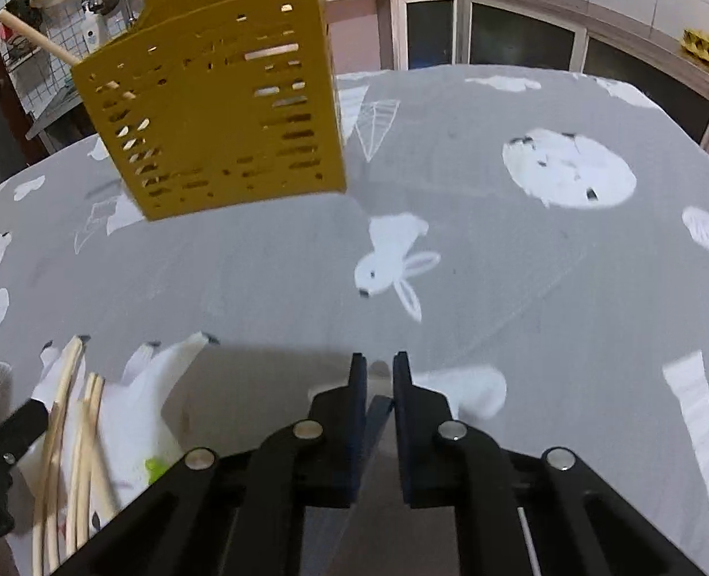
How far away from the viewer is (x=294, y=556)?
4.5 centimetres

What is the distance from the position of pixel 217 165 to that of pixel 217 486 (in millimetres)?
187

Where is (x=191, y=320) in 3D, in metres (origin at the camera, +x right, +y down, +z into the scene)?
(-0.085, 0.018, 0.170)

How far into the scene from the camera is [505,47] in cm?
99.6

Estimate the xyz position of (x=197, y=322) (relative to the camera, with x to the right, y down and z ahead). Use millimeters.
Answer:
(-81, 18, 169)

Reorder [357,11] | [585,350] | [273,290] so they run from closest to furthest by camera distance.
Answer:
[585,350], [273,290], [357,11]

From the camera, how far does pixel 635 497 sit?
9.2 cm

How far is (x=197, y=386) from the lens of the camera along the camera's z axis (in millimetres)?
148

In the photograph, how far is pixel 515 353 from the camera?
142 mm

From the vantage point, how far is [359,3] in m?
0.89

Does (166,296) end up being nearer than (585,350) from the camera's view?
No

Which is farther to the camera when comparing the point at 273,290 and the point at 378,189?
the point at 378,189

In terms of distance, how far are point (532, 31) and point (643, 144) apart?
101.8 centimetres

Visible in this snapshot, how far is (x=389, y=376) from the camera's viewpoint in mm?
144

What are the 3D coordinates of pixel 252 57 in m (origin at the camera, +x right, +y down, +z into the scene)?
(-0.053, -0.114, 0.144)

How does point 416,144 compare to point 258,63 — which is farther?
point 416,144

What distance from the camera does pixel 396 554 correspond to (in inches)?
4.01

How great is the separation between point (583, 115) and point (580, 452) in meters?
0.29

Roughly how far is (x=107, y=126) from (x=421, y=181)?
0.20 metres

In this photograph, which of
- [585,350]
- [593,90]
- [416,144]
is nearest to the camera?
[585,350]

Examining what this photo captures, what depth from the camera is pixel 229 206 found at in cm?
22.1

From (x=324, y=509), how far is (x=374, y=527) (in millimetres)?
20

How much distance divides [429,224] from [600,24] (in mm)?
1064
